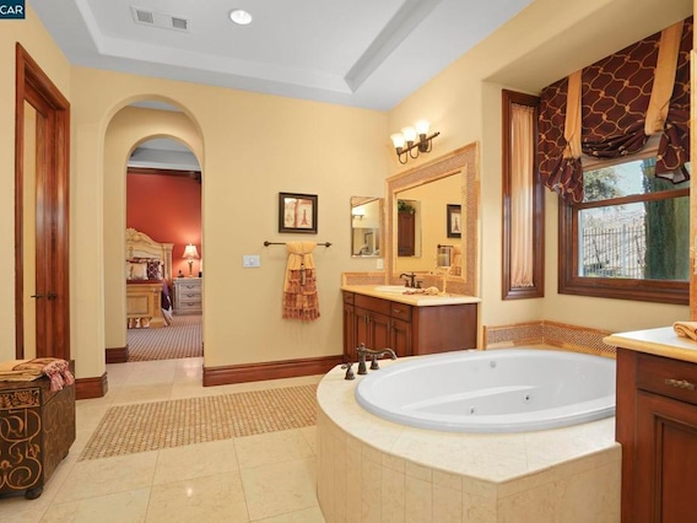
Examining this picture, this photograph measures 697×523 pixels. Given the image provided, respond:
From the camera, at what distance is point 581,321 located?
2.79 metres

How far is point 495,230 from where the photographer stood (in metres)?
2.92

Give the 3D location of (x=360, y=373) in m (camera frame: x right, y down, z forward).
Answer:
(0.06, 0.64, 2.16)

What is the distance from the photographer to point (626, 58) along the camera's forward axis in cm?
241

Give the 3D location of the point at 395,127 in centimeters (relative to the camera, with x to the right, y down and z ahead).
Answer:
(50, -143, 405)

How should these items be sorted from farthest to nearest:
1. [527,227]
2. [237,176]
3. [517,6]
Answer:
[237,176], [527,227], [517,6]

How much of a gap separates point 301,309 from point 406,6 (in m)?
2.62

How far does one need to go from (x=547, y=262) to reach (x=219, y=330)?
2.91 meters

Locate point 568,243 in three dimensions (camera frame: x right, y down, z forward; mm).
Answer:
(1677, -136, 2923)

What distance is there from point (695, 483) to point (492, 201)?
2.05 meters

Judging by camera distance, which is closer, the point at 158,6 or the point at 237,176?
the point at 158,6

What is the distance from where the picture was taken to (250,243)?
363 cm

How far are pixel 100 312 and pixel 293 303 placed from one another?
5.49ft

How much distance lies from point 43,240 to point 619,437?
12.5 feet

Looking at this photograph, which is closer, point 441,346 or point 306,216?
point 441,346

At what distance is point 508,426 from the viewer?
1.45 m

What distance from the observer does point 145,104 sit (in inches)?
165

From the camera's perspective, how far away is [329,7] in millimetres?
2635

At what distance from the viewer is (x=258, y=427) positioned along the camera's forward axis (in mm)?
2593

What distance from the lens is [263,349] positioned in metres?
3.68

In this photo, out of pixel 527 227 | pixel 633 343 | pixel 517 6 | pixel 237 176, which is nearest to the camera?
pixel 633 343

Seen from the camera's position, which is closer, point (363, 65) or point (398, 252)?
point (363, 65)

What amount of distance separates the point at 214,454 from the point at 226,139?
2668 mm
